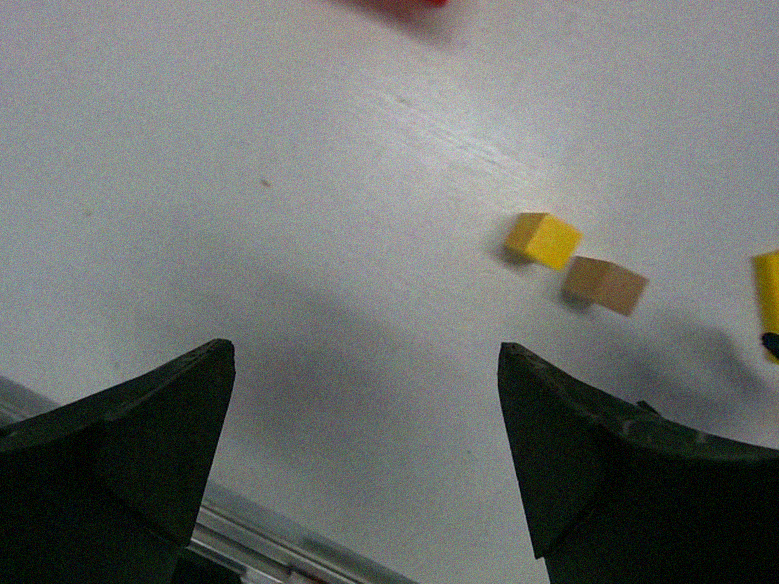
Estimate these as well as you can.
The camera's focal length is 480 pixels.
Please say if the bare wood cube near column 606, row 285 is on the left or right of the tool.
right
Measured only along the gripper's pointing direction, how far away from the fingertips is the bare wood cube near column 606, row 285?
9.4 centimetres
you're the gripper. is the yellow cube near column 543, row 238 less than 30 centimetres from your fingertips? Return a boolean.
true
